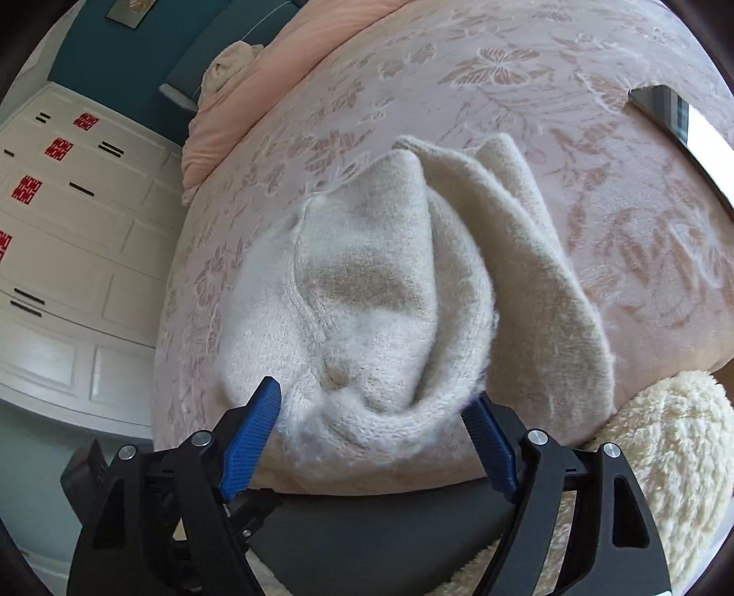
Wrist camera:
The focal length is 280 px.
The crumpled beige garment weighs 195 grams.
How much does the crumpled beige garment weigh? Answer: 195 grams
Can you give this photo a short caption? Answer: Robot gripper over beige fabric on a bed
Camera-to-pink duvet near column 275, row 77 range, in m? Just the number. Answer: 0.673
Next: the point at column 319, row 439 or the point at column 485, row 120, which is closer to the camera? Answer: point at column 319, row 439
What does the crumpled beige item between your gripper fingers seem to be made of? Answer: It seems to be made of a soft, fuzzy knitted fabric.
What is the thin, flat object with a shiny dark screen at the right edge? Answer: A phone
